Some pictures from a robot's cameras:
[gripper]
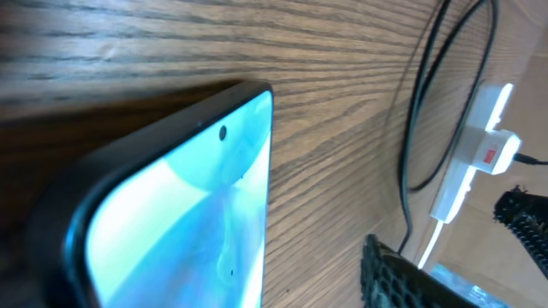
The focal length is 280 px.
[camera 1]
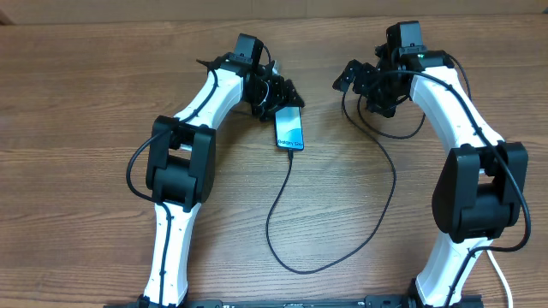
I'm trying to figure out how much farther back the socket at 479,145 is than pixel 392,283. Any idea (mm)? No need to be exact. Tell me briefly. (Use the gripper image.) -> 268 mm farther.
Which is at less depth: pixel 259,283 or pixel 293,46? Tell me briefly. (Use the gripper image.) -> Looks like pixel 293,46.
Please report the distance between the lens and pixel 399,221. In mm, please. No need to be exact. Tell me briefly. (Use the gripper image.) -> I'd estimate 307 mm.
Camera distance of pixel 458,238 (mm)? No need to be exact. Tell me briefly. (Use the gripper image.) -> I'd say 790 mm.
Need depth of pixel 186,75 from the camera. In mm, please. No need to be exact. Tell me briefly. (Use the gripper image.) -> I'd estimate 77 mm.
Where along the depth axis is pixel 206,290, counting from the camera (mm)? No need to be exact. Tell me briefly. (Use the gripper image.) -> I'd estimate 83 mm.
